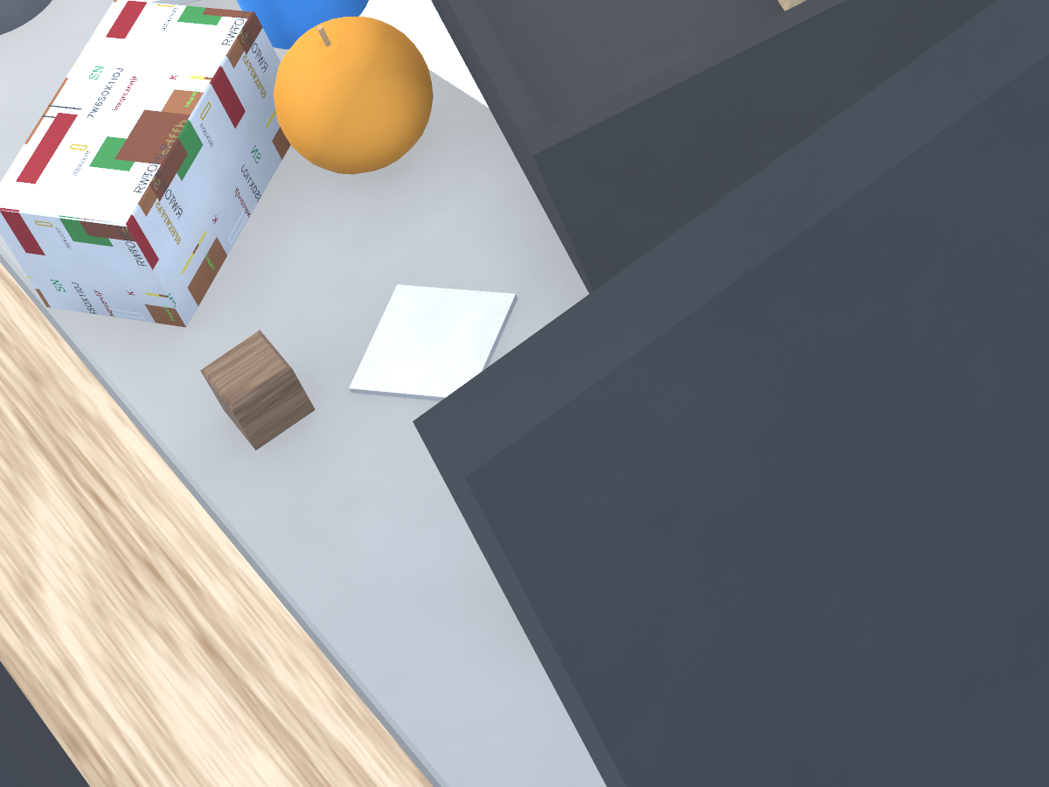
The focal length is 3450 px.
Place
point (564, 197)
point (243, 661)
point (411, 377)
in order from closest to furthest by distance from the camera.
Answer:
1. point (564, 197)
2. point (411, 377)
3. point (243, 661)

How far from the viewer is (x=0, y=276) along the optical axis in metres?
2.804

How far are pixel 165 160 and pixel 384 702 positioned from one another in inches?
10.66

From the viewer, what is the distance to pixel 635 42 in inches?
58.97

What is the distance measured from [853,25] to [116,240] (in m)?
0.331

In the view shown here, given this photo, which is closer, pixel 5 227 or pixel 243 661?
pixel 5 227

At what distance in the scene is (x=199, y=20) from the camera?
4.908ft

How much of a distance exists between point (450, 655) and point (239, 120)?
29.4cm

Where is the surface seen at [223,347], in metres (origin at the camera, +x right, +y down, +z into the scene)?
(-0.128, -0.019, 1.462)

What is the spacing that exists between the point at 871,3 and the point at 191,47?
0.328 m

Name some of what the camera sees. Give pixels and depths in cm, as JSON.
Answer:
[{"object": "box", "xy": [146, 163], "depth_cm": 144.8}]

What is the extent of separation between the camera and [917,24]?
132.2 centimetres

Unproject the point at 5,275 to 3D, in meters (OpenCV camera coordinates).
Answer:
(-0.421, -0.096, 2.804)

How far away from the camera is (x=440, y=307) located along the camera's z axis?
143.3cm

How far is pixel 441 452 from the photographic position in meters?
0.662

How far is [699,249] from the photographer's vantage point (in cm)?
67.4

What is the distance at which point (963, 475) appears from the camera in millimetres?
738

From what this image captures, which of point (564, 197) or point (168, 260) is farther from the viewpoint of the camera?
point (168, 260)
